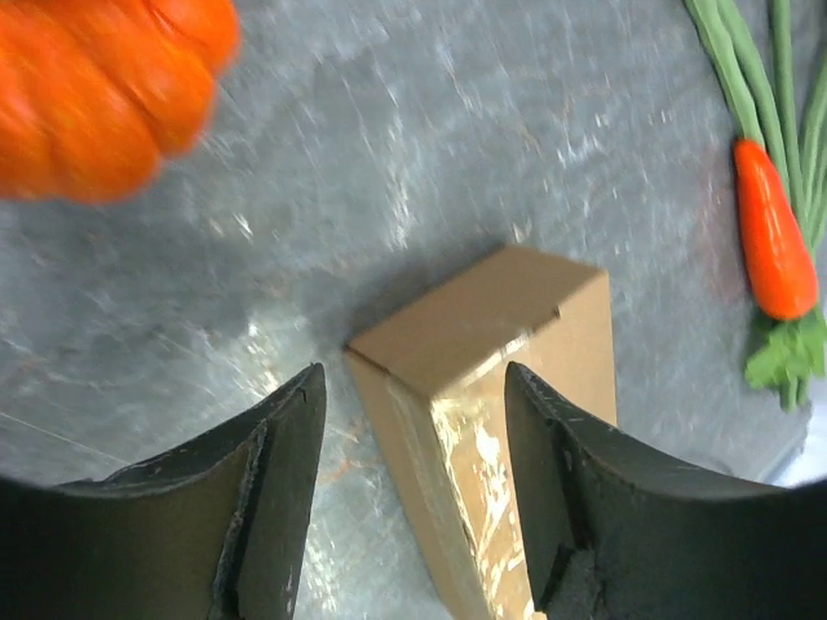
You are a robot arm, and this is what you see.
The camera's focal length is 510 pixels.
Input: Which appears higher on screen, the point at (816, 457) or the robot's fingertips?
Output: the robot's fingertips
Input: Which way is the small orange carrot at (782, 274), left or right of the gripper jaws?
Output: right
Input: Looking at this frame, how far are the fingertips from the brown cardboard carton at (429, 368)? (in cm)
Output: about 1.7 centimetres
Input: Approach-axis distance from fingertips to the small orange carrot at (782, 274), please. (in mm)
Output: about 184 millimetres
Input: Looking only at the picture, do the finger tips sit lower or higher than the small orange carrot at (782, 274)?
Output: lower
